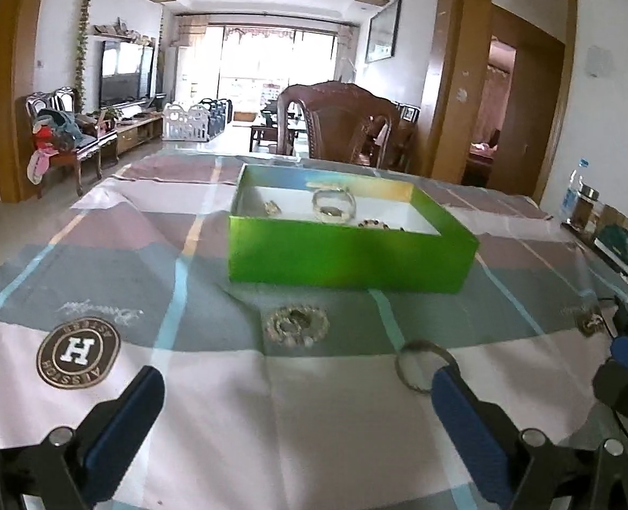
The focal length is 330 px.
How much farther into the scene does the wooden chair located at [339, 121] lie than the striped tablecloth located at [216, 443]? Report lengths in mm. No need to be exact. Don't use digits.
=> Nine hundred forty-six millimetres.
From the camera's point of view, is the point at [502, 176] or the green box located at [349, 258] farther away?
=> The point at [502, 176].
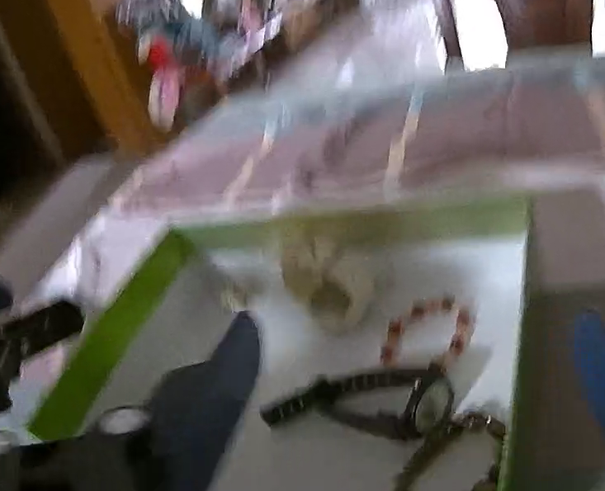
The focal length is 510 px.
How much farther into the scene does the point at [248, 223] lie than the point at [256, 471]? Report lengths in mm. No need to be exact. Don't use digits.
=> Ninety millimetres.
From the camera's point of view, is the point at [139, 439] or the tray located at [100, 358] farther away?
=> The tray located at [100, 358].
